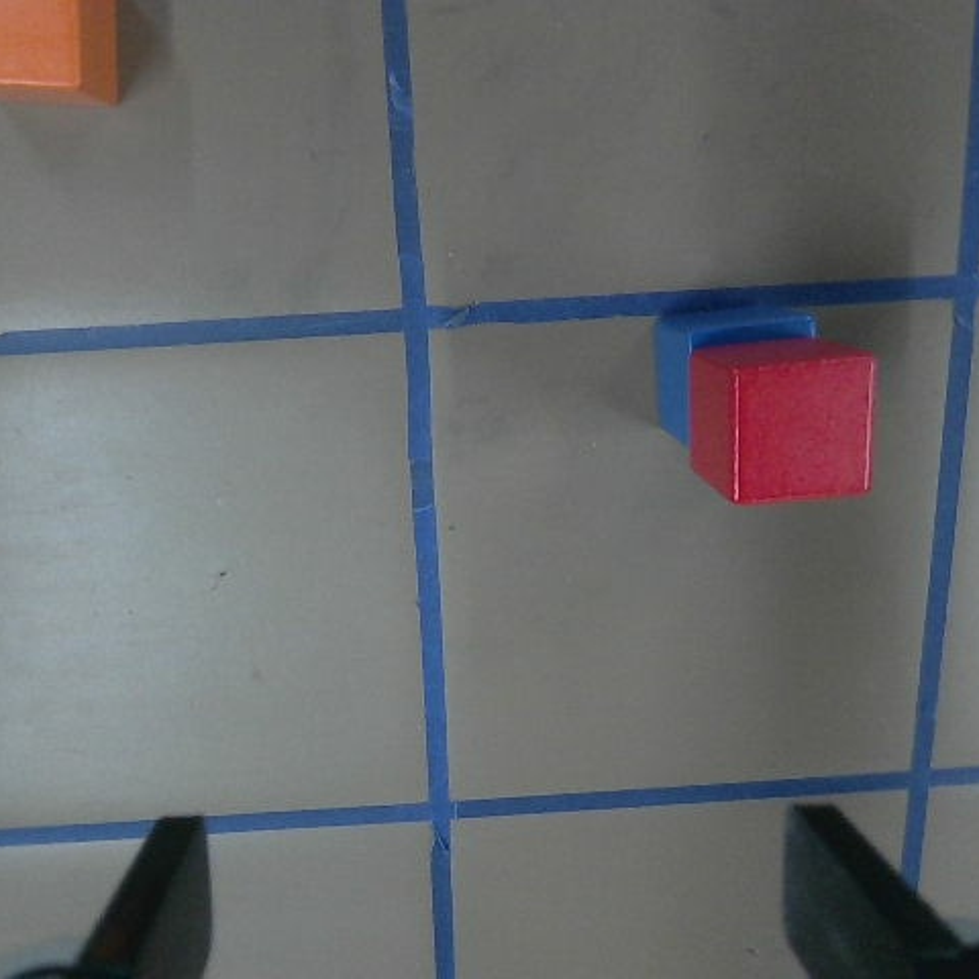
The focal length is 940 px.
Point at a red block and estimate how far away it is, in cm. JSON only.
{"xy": [780, 406], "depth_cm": 32.2}
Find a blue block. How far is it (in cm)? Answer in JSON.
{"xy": [686, 331], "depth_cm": 36.5}
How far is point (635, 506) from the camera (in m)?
0.428
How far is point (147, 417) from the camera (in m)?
0.411
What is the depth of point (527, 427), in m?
0.417
